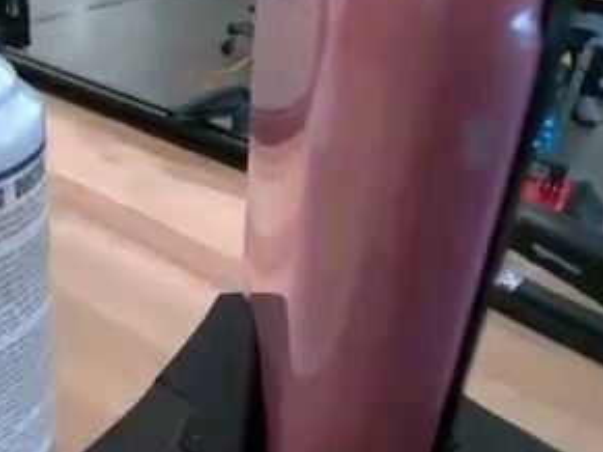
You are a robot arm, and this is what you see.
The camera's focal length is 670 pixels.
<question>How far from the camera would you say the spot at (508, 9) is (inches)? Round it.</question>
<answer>2 inches</answer>
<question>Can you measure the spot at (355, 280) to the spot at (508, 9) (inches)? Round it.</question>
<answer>1 inch</answer>
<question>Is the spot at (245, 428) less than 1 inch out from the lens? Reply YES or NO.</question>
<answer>NO</answer>
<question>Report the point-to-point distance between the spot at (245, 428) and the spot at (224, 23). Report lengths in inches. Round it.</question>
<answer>157 inches</answer>
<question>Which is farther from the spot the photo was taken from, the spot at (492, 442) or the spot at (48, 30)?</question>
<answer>The spot at (48, 30)</answer>
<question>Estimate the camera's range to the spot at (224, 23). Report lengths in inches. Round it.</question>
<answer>152 inches</answer>
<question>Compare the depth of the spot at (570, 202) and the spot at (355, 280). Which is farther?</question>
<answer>The spot at (570, 202)</answer>
